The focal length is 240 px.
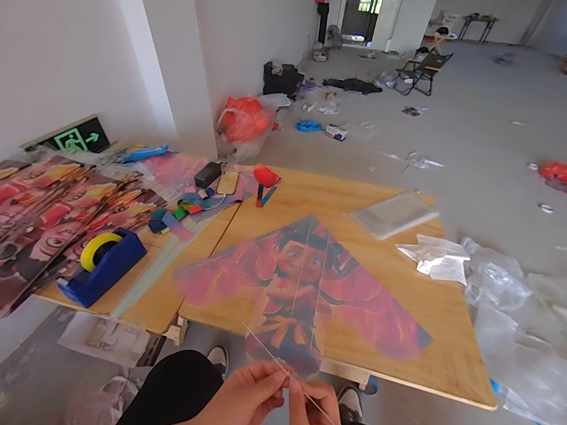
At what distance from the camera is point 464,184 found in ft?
6.33

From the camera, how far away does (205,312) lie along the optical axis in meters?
0.65

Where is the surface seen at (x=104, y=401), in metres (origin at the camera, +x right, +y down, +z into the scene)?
(-0.643, 0.680, 0.871)

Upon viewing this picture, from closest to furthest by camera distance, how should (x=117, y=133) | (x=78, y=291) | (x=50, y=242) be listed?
1. (x=78, y=291)
2. (x=50, y=242)
3. (x=117, y=133)

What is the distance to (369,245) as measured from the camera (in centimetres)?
84.0

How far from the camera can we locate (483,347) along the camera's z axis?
3.518ft

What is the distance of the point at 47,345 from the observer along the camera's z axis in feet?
3.17

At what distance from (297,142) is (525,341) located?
76.53 inches

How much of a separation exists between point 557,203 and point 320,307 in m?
2.16

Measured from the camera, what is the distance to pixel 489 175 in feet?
6.67

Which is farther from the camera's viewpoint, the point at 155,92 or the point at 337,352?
the point at 155,92

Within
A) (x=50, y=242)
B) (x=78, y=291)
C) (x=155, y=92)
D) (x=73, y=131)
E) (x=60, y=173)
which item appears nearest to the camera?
(x=78, y=291)

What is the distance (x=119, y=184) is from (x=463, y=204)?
215.5cm

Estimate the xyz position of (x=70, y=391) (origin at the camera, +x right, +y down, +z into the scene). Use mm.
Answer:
(-770, 649, 878)

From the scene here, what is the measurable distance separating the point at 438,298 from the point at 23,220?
1218 mm

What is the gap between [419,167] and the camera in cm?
209.9

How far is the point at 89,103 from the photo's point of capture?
41.01 inches

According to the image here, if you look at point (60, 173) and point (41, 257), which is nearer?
point (41, 257)

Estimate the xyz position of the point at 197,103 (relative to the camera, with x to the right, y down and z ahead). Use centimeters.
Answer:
(-59.2, -75.2, 166.8)

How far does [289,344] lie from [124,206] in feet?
2.34

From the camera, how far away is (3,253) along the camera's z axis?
2.036 ft

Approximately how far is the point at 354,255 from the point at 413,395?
58.6 cm

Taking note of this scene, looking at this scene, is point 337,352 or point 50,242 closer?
point 337,352
